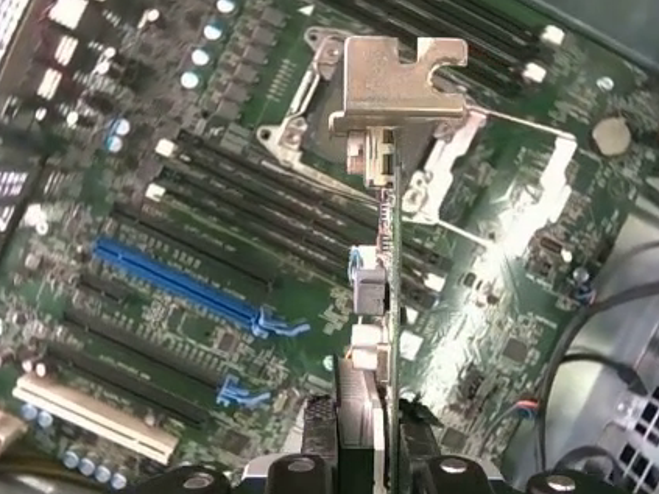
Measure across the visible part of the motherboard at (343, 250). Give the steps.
Actual size ~ 30.1 cm
Opposite edges: (14, 87), (549, 352)
Size in pixels = sqrt((549 - 14)**2 + (352 - 87)**2) = 597 px
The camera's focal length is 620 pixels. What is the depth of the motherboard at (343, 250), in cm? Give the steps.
Depth = focal length * actual size / size in pixels = 620 * 30.1 / 597 = 31.3 cm
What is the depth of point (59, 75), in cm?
29.5
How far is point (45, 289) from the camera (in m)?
0.317
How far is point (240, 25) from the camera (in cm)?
30.9
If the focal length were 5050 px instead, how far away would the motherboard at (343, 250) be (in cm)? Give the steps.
Depth = focal length * actual size / size in pixels = 5050 * 30.1 / 597 = 254.6 cm
